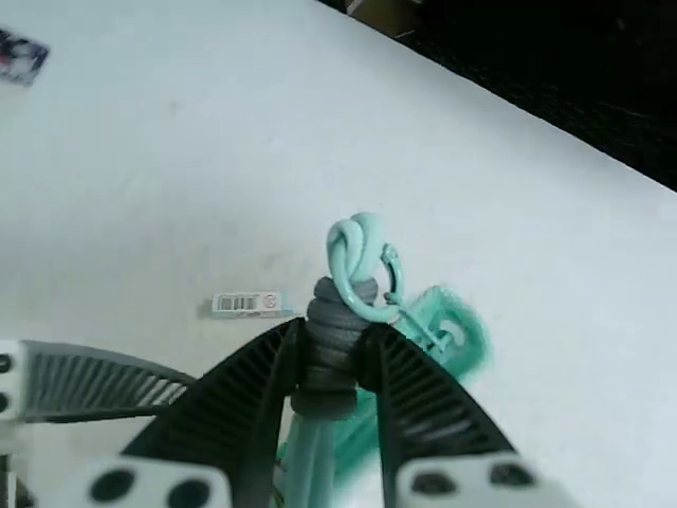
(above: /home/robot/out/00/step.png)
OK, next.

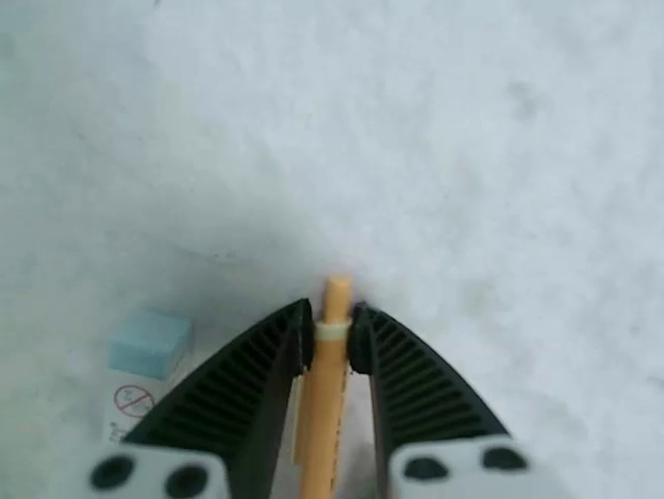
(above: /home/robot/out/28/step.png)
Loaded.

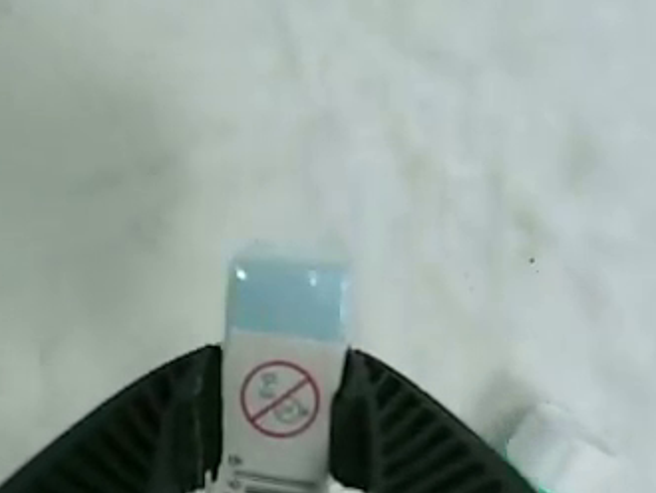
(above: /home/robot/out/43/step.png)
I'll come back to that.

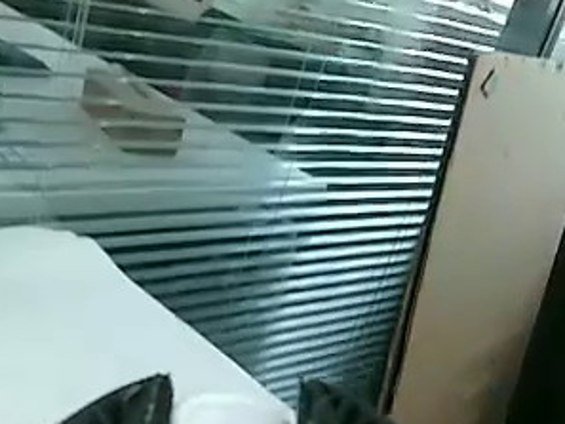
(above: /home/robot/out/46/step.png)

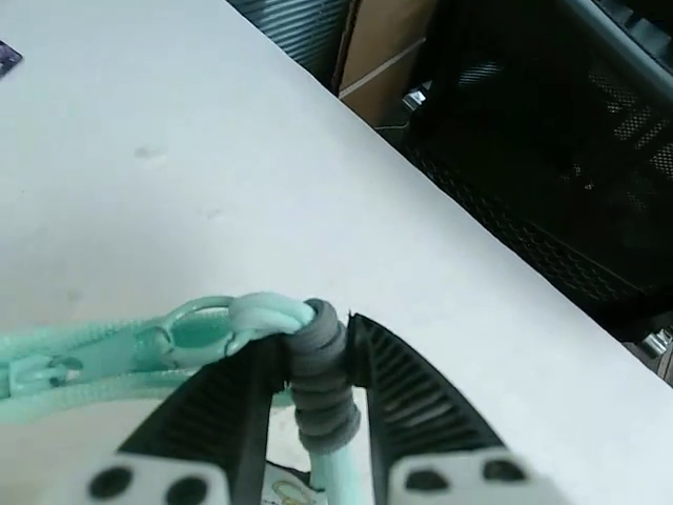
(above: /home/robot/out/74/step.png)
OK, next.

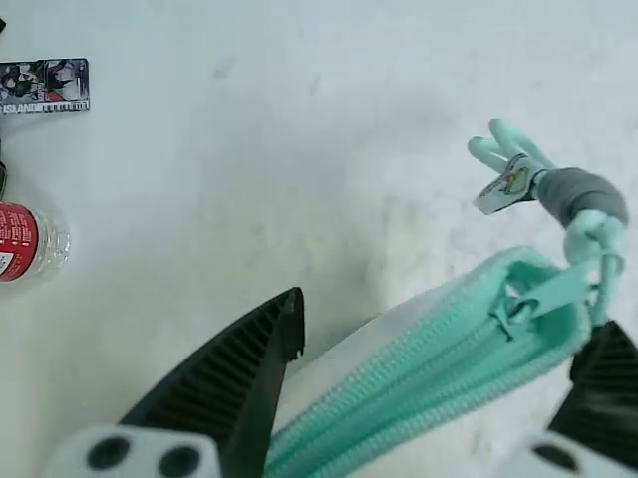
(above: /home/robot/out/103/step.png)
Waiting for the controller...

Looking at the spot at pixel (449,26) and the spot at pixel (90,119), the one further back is the spot at pixel (90,119).
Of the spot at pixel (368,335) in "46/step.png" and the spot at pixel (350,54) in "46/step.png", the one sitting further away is the spot at pixel (368,335) in "46/step.png".
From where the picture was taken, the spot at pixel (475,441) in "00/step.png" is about 9 cm away.
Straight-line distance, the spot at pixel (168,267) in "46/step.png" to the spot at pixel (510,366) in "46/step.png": 68 cm.
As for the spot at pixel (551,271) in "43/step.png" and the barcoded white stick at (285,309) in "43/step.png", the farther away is the spot at pixel (551,271) in "43/step.png".
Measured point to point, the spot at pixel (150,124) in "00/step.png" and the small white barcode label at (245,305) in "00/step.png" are 20 cm apart.
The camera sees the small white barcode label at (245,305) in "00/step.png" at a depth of 35 cm.
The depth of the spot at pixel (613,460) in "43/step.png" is 20 cm.
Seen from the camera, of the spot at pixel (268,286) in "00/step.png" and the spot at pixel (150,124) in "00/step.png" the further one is the spot at pixel (150,124) in "00/step.png".
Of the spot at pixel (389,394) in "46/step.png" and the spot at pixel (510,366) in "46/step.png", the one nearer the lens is the spot at pixel (389,394) in "46/step.png".
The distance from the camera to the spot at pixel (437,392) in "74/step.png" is 10 cm.
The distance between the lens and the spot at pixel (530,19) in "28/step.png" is 11 cm.
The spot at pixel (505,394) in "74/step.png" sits 38 cm from the camera.
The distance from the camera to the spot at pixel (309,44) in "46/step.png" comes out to 92 cm.
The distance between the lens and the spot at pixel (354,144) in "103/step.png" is 33 cm.
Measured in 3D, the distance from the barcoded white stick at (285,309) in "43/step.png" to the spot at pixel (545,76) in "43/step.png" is 9 cm.
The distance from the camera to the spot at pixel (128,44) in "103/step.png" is 39 cm.
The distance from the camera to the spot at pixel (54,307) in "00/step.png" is 35 cm.
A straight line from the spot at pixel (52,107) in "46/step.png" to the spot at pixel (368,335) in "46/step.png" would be 61 cm long.
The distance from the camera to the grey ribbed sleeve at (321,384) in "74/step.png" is 13 cm.
